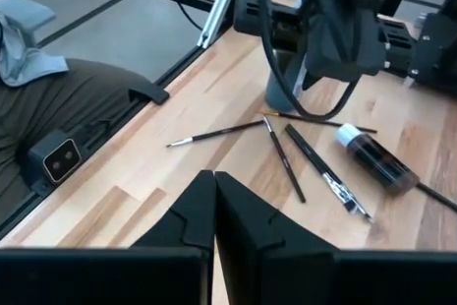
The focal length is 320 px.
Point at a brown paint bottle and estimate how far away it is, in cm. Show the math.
Location: (387, 170)
Opposite edges: (366, 169), (384, 149)
Size in pixels = √((384 − 366)² + (169 − 149)²) = 27 px
Physical size ≈ 3.0 cm
Depth = focal length × physical size ÷ size in pixels = 320 × 3.0 ÷ 27 = 35.6 cm
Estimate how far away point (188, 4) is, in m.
0.657
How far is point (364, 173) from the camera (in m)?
0.387
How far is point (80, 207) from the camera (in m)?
0.363
